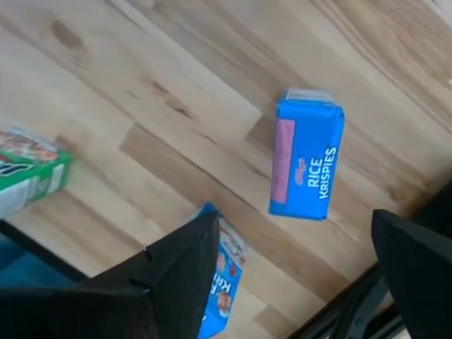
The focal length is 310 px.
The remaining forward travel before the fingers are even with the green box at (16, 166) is 17.8cm.
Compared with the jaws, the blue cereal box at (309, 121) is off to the right.
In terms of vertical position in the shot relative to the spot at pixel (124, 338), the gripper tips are further up.
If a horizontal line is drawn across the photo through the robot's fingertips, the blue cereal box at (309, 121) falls above it.
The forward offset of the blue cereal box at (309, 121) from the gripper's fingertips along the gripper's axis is 8.5cm.
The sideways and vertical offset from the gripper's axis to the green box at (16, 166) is 25.6cm to the left and 4.3cm down.
